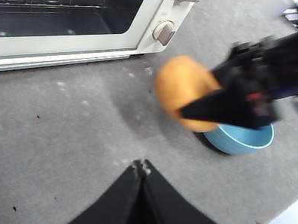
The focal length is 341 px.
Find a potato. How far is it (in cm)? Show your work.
Position in the image: (184, 90)
Endpoints: (172, 118), (208, 71)
Apparent size = sqrt((208 - 172)**2 + (118 - 71)**2) = 59 px
Real size ~ 7.1 cm
Depth = focal length * real size / apparent size = 341 * 7.1 / 59 = 41.0 cm
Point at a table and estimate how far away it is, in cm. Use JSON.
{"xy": [31, 148], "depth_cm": 40.2}
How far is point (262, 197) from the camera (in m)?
0.51
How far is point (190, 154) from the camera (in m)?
0.50
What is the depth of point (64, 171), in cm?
40.0
